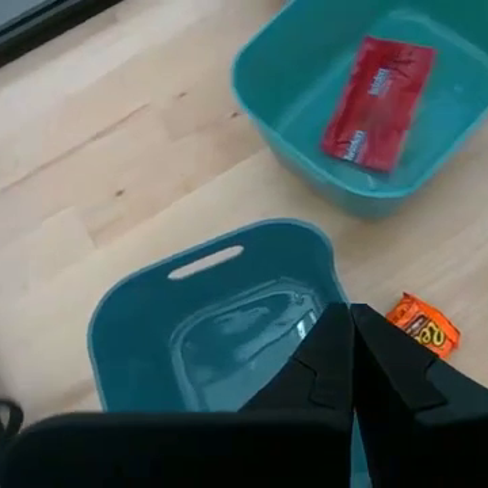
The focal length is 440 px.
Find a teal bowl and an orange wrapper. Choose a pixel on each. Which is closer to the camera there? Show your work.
Teal bowl: at (487, 34), depth ~ 34.0 cm
Orange wrapper: at (412, 316), depth ~ 29.1 cm
Comparison: 29.1 < 34.0
Closer to the camera: orange wrapper
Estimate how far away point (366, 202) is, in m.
0.267
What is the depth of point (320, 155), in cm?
34.0
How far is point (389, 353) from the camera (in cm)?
7.6
